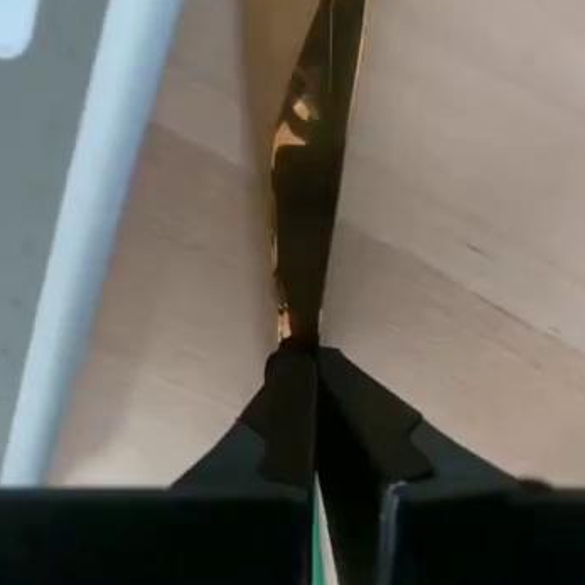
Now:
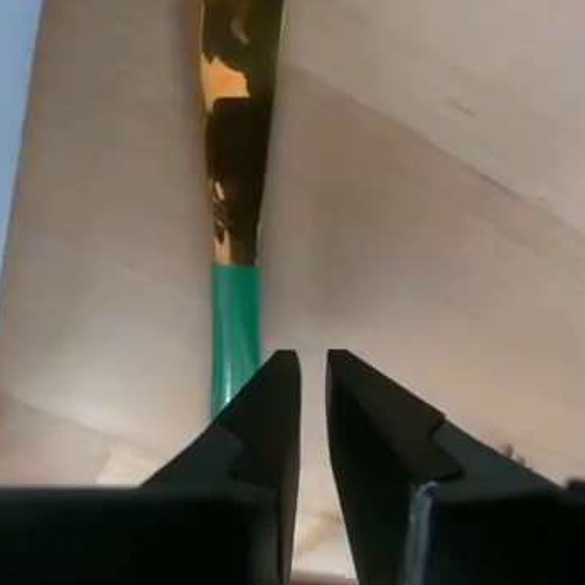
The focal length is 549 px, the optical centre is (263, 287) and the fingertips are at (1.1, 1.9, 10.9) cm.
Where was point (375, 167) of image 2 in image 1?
[402, 299]
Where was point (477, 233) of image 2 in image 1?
[494, 356]
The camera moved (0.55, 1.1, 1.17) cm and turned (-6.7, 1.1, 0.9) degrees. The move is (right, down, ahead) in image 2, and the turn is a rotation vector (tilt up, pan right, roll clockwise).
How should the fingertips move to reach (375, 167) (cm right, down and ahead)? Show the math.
In image 1: (402, 299)
Lens distortion: small
Corrected for the turn = (402, 299) rotated by (6.7, -1.1, -0.9) degrees = (391, 233)
Disparity in y = 233 - 167 = 66 px
Pixels from centre = 233 - 287 = -54 px
Depth = (focal length * move down - pixels from centre * move ahead) / disparity = (549 * 1.1 - (-54) * 1.17) / 66 = (603.9 - (-63.18)) / 66 = 667.08 / 66 = 10.1 cm
Right of the camera = (x - centre x) * depth / focal length = (375 - 263) * 10.1 / 549 = 2.1 cm
Down from the camera = (y - centre y) * depth / focal length = (167 - 287) * 10.1 / 549 = -2.2 cm
Offset = (right, down, depth) - fingertips = (2.1, -2.2, 10.1) - (1.1, 1.9, 10.9) = (1.0, -4.1, -0.8) cm
Between the fingers? no
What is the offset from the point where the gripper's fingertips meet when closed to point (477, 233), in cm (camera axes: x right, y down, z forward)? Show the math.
In image 1: (494, 356)
Lens distortion: small
Corrected for the turn = (494, 356) rotated by (6.7, -1.1, -0.9) degrees = (481, 288)
Disparity in y = 288 - 233 = 55 px
Pixels from centre = 288 - 287 = 1 px
Depth = (focal length * move down - pixels from centre * move ahead) / disparity = (549 * 1.1 - 1 * 1.17) / 55 = (603.9 - 1.17) / 55 = 602.73 / 55 = 11.0 cm
Right of the camera = (x - centre x) * depth / focal length = (477 - 263) * 11.0 / 549 = 4.3 cm
Down from the camera = (y - centre y) * depth / focal length = (233 - 287) * 11.0 / 549 = -1.1 cm
Offset = (right, down, depth) - fingertips = (4.3, -1.1, 11.0) - (1.1, 1.9, 10.9) = (3.2, -3.0, 0.1) cm
Between the fingers? no
